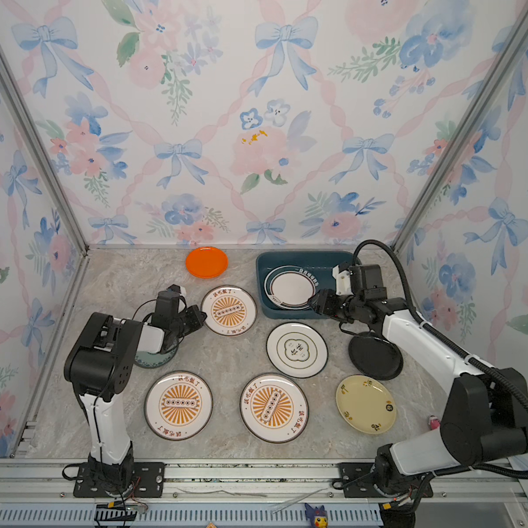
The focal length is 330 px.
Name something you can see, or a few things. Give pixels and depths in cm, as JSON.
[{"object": "orange plastic plate", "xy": [203, 262], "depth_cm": 118.3}, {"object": "pale yellow plate", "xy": [365, 404], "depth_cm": 86.2}, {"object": "black round plate", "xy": [374, 356], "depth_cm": 94.3}, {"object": "small blue toy figure", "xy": [318, 517], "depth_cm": 68.7}, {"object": "white flower-outline plate", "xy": [295, 350], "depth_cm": 96.3}]
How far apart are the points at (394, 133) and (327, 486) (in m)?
0.950
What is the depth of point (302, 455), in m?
0.795
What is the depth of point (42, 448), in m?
0.799
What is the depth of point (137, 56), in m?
0.801
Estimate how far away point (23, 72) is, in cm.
81.3
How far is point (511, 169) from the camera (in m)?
0.785
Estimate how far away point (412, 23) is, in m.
0.747
